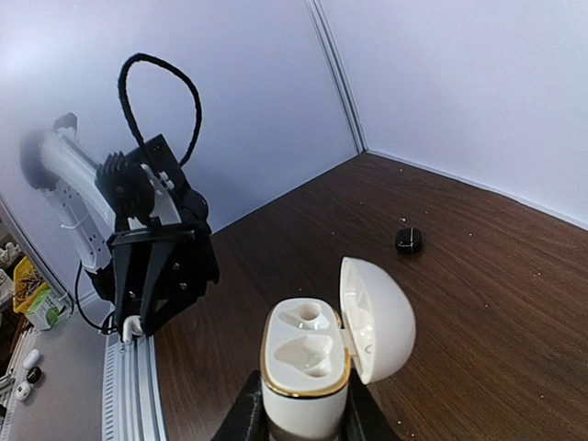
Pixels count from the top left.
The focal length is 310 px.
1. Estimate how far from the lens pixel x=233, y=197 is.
Its depth is about 85.3 cm.
